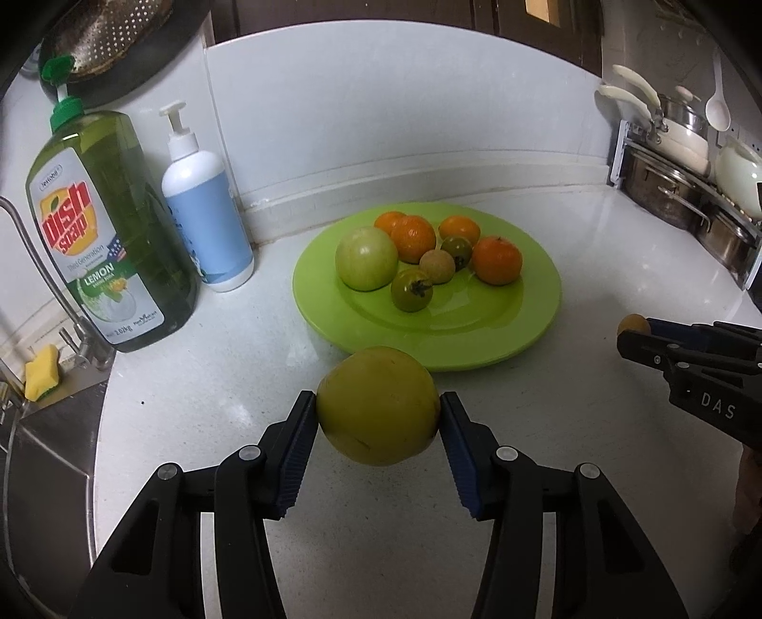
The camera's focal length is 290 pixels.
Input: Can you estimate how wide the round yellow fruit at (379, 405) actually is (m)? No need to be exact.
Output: 0.05m
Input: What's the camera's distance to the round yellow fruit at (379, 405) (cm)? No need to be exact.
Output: 10cm
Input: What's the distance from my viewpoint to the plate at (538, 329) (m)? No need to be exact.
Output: 0.17m
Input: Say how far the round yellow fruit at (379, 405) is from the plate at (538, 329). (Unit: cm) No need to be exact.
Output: 13cm
